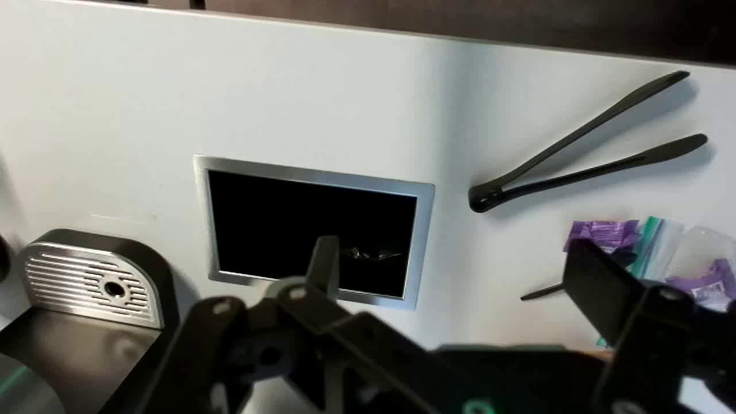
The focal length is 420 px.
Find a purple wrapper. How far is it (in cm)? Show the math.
Pixel: (614, 236)
Endpoints: (568, 237), (638, 236)
Size in pixels = sqrt((638 - 568)^2 + (237 - 236)^2) = 70 px
Physical size ≈ 7.4 cm
Distance = focal length * physical size / size in pixels = 420 * 7.4 / 70 = 44.4 cm
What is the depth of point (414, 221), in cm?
50.4
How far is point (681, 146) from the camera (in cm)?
41.5
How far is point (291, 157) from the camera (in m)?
0.489
